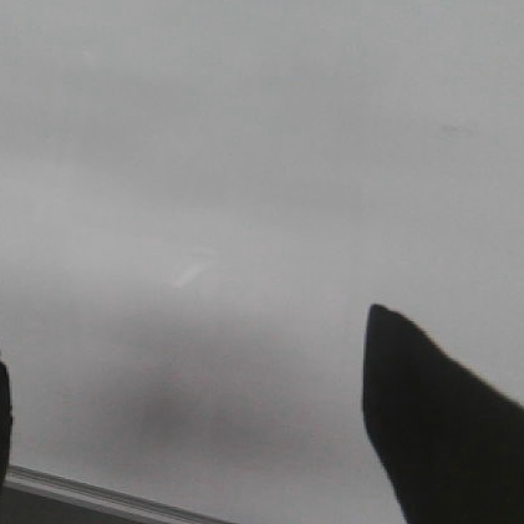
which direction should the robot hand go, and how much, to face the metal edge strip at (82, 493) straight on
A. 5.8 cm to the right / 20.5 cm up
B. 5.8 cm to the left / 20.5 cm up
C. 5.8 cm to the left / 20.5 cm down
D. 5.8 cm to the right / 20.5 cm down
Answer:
C
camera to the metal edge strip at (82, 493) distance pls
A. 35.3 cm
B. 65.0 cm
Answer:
A
